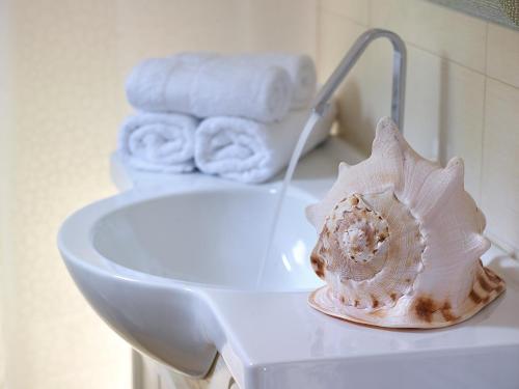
> How far does the folded towel at 212,86 lie from the point of view of this shot in feet? Answer in JSON.
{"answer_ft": 6.7}
> I'd like the distance from the camera to the seashell at 400,241. [feet] Answer in JSON.
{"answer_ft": 4.9}
> If you measured straight from the seashell at 400,241 to the spot at 29,58 with a ruler, what would you get in feet? Answer in JSON.
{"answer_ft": 2.9}
> Which sits in front relative to the camera, the spot at 29,58 or the spot at 441,218? Answer in JSON.
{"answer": "spot at 441,218"}
> How long would a straight line from the stack of rolled towel at 220,113 to the spot at 441,218 be in feet? Answer in JSON.
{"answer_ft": 1.9}
> Given 3.4 feet, is the stack of rolled towel at 220,113 nearer the camera than that? Answer in JSON.
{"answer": false}
> Give me the range from the camera to the spot at 228,225. [feet] Answer in JSON.
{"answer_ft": 6.6}
> what depth is the spot at 151,50 at
[feet] Answer in JSON.
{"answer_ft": 7.4}
